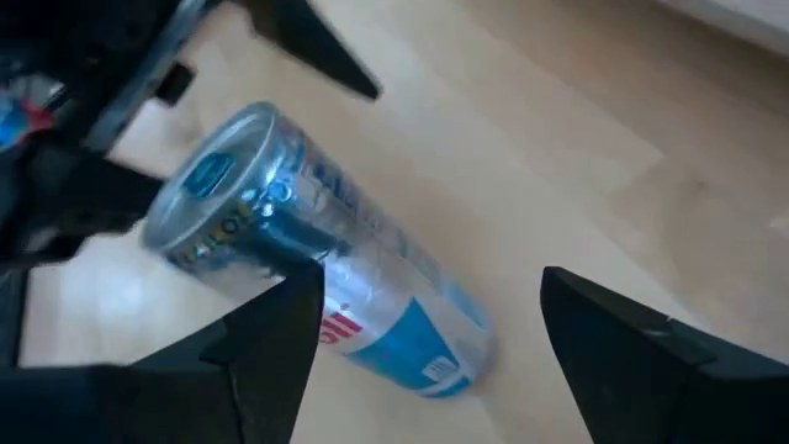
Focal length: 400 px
Is the arm lined up on the can at <334, 284>, give or take 1 centimetre? Reply YES or NO.
NO.
What is the forward (approach-axis) distance from the jaw tips to the can at <334, 284>?
For the fingertips to be even with the can at <334, 284>, the arm must advance 1.0 centimetres.
